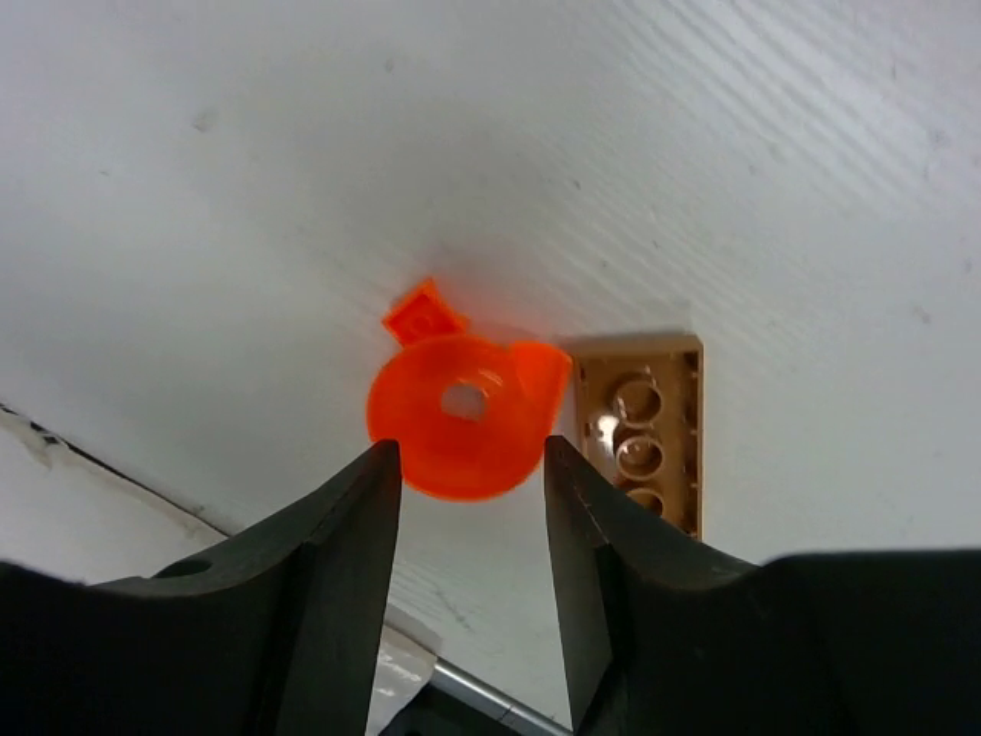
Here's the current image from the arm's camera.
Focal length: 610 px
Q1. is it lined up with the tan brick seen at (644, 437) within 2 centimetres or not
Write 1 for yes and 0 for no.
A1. 0

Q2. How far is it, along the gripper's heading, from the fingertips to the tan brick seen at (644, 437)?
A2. It's 1.1 centimetres.

